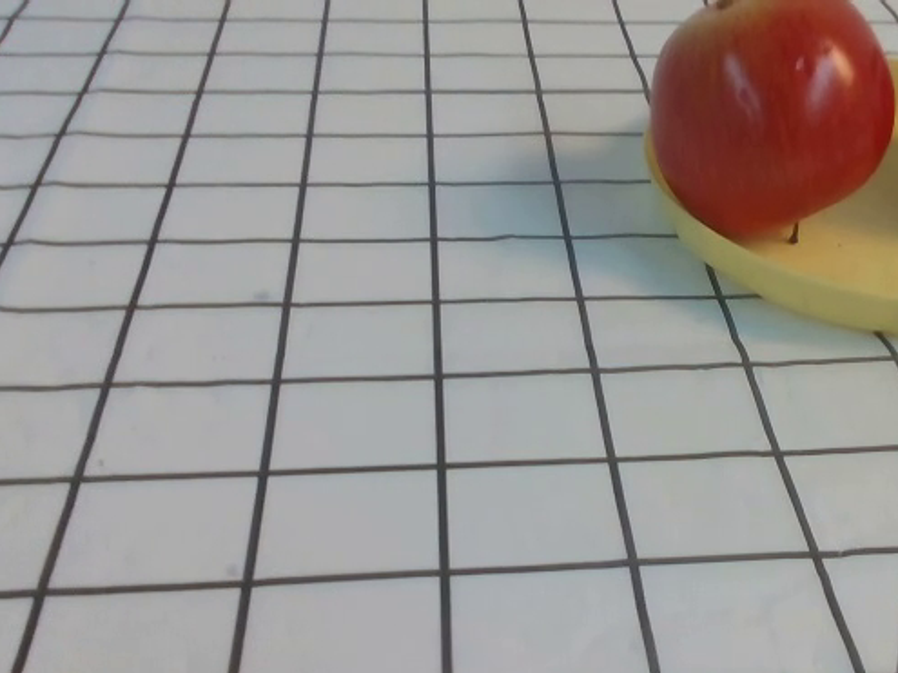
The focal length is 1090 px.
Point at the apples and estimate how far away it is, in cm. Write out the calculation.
Position in the image: (773, 113)
Edge pixels: (650, 121), (893, 121)
Size in the image = 893 - 650 = 243 px
Real size: about 7.9 cm
Depth = focal length * real size / size in the image = 1090 * 7.9 / 243 = 35.4 cm
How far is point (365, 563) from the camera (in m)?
0.28
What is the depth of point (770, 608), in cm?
27.0
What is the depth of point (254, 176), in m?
0.41
